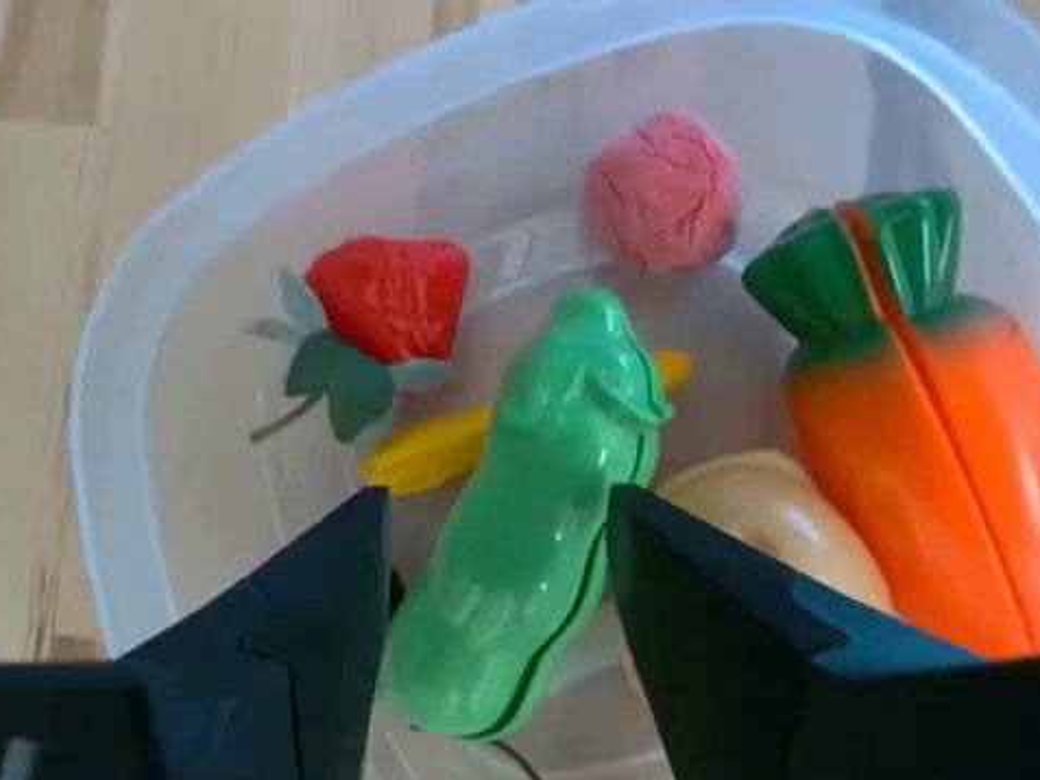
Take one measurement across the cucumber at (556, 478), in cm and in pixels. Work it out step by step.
Real span ≈ 7.8 cm
Endpoints: (440, 733), (629, 319)
Span in pixels = √((629 - 440)² + (733 - 319)²) = 455 px
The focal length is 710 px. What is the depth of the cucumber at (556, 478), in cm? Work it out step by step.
Depth = focal length × real span / span in pixels = 710 × 7.8 / 455 = 12.2 cm
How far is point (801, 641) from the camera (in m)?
0.061
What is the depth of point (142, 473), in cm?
17.0
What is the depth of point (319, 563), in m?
0.077
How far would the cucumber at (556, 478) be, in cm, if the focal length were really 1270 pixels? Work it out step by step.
Depth = focal length × real span / span in pixels = 1270 × 7.8 / 455 = 21.8 cm
